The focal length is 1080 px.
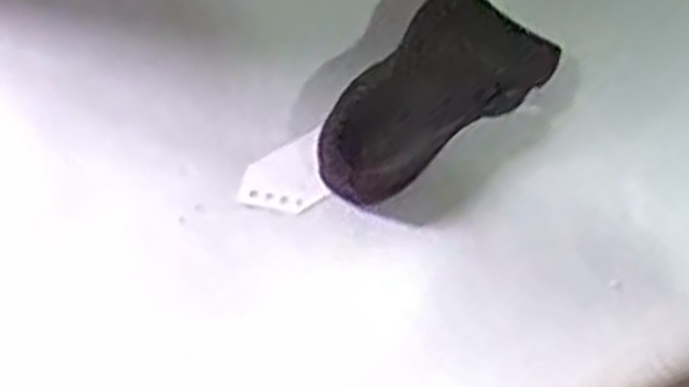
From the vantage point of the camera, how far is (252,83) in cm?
46.0

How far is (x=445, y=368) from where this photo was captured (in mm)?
382

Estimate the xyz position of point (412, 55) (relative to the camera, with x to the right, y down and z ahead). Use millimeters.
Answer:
(27, -54, 428)

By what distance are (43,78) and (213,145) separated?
3.34 inches

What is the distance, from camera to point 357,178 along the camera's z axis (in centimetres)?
41.1

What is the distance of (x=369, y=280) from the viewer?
1.300 feet

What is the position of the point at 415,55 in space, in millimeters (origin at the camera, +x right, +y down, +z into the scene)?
(28, -55, 429)

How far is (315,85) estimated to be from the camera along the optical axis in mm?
447

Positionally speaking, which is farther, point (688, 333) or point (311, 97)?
point (311, 97)

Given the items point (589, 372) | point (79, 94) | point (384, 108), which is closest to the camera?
point (589, 372)

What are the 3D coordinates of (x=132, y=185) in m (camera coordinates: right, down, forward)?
(-0.084, -0.003, 0.427)

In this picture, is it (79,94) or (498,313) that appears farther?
(79,94)

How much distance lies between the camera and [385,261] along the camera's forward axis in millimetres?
400

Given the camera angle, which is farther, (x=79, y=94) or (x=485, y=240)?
(x=79, y=94)

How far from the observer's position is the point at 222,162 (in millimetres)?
430

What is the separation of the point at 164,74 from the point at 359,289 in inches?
5.44

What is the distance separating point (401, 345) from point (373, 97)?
0.10 m

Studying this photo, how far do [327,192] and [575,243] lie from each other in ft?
0.31

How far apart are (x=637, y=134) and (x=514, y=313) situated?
45.6 cm

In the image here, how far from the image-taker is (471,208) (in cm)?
41.3

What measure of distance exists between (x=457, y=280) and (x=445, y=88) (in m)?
0.08

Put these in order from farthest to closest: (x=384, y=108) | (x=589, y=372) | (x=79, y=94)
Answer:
(x=79, y=94), (x=384, y=108), (x=589, y=372)

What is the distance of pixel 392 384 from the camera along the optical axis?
1.269 ft
